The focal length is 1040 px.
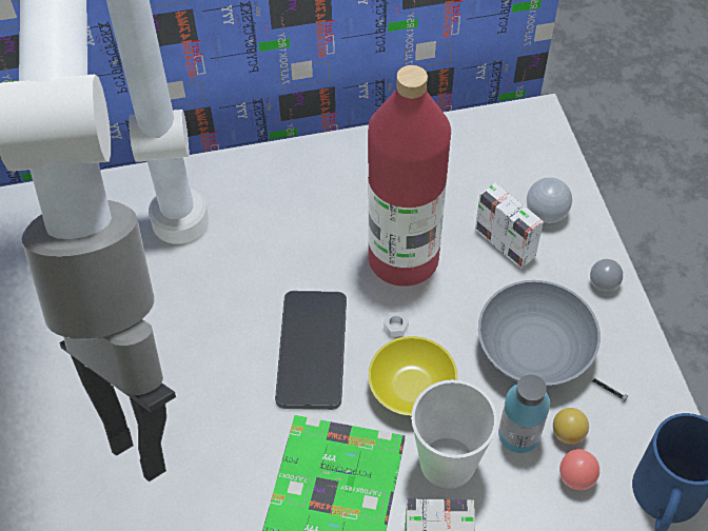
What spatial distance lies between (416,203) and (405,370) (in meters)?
0.197

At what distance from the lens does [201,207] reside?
1292 millimetres

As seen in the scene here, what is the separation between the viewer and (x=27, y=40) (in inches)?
25.65

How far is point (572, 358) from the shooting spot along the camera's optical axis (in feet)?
3.913

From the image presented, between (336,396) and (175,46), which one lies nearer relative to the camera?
(336,396)

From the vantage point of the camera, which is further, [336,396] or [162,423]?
[336,396]

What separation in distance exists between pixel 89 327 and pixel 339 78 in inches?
32.07

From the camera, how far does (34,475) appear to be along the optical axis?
113.3 centimetres

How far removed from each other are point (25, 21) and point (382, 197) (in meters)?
0.539

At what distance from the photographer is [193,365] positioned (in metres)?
1.206

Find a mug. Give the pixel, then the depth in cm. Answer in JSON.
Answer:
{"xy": [686, 458], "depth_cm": 111.6}

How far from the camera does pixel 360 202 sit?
1.337m

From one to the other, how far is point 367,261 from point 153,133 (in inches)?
11.94

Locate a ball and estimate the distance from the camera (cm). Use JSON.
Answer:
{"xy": [606, 275], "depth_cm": 122.6}

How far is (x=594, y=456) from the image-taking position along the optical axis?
1099 millimetres

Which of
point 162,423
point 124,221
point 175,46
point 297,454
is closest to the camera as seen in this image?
point 124,221

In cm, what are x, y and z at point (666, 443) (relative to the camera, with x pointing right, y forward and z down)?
(33.3, 110.0, 18.9)

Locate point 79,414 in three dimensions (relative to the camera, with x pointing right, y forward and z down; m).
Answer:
(-0.304, 1.173, 0.165)

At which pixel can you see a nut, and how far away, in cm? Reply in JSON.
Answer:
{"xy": [394, 318], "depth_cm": 122.9}

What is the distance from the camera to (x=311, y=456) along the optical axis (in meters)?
1.128
